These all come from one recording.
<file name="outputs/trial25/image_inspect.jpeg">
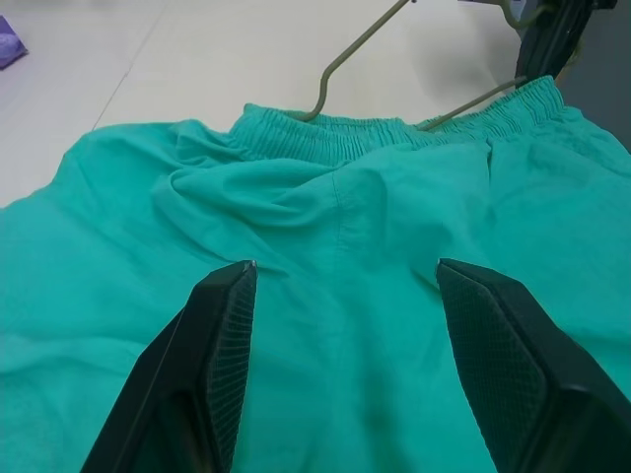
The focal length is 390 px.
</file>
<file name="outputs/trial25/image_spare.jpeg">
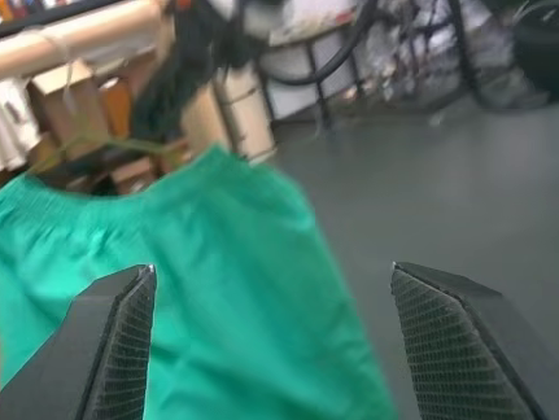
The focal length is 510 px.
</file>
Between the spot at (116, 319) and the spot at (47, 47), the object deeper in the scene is the spot at (47, 47).
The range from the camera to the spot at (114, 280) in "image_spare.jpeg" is 3.5in.
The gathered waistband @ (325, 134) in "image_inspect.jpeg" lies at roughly 9.3in from the camera.
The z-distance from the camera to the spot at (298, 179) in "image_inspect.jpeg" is 8.3in.
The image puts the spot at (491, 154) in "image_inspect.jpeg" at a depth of 8.8in.
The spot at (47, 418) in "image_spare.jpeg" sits 2.3in from the camera.
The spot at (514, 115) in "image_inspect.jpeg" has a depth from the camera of 9.7in.
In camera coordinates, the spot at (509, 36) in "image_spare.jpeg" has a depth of 12.3in.
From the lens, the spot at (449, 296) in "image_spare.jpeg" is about 3.3in away.
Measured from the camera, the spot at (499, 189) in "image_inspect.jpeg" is 8.1in away.
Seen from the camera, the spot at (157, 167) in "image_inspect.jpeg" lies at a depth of 8.8in.
